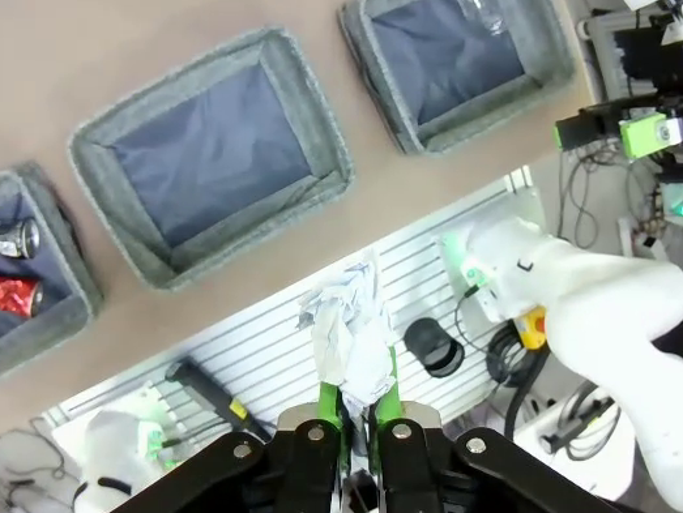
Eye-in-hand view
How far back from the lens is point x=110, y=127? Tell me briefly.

Close to 51.5 cm.

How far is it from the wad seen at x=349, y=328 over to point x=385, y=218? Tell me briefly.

The distance is about 54.6 cm.

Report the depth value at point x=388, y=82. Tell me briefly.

Close to 53.0 cm.

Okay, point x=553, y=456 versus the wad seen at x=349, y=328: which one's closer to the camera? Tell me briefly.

The wad seen at x=349, y=328 is closer.

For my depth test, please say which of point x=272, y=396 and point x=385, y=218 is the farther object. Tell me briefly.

Probably point x=272, y=396.

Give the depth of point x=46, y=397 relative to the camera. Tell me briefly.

I'd say 59.9 cm.

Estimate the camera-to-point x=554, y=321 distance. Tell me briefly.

57.7 cm, roughly.

